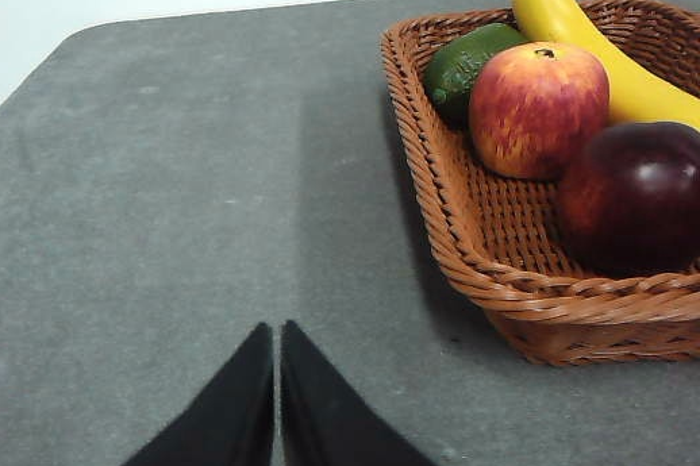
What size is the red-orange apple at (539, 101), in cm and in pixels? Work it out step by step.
Real span ≈ 7.2 cm
Endpoints: (539, 42), (539, 178)
Apparent span = 178 − 42 = 136 px
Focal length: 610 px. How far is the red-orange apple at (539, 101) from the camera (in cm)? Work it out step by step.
Distance = focal length × real span / apparent span = 610 × 7.2 / 136 = 32.3 cm
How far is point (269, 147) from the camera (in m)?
0.43
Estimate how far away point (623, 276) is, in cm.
27.1
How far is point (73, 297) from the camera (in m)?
0.32
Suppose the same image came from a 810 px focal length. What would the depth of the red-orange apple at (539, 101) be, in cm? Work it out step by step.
Distance = focal length × real span / apparent span = 810 × 7.2 / 136 = 42.9 cm
